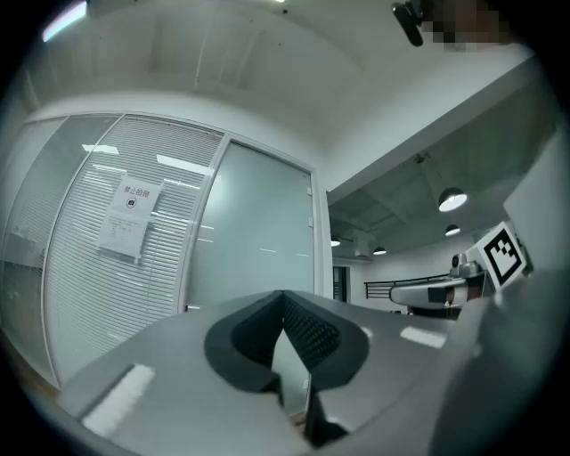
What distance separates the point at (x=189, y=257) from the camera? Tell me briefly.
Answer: 0.604 m, roughly.
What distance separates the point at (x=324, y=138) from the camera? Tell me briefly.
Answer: 1.637 m, roughly.
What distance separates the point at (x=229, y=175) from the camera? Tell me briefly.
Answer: 0.888 m, roughly.
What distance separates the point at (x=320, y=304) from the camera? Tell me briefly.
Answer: 0.078 m, roughly.
